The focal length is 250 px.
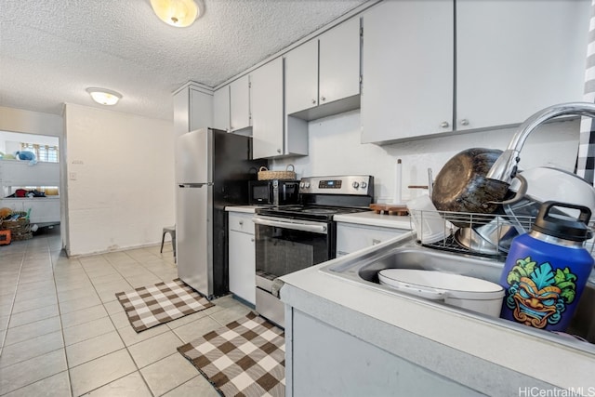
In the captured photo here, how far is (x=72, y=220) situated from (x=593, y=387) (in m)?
4.87

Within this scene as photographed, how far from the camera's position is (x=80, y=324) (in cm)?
185

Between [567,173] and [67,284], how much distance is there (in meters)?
3.78

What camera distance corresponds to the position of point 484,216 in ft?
2.19

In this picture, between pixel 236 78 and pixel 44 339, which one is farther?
pixel 236 78

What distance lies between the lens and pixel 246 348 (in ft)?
5.21

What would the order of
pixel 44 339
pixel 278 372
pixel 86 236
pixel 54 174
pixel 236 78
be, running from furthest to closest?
pixel 54 174, pixel 86 236, pixel 236 78, pixel 44 339, pixel 278 372

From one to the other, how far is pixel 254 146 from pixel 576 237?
7.56 feet

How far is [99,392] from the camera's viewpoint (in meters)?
1.24

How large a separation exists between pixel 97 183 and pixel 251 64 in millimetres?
3133

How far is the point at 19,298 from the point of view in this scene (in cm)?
225

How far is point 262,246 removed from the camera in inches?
74.5

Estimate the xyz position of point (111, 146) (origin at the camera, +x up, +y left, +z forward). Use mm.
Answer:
(823, 2946, 3922)

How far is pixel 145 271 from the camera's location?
9.92 feet

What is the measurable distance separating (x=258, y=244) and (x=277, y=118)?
114 centimetres

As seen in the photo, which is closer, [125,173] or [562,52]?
[562,52]

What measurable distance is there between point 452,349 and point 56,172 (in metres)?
8.60

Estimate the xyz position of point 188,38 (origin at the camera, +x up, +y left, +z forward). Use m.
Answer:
(1.32, 0.90, 2.05)

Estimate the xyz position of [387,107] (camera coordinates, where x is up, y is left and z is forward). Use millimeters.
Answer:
(579, -571, 1578)

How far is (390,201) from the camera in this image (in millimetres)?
1837

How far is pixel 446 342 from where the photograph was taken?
12.6 inches

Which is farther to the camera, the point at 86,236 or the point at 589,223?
the point at 86,236

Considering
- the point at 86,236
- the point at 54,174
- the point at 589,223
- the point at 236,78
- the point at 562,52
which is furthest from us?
the point at 54,174
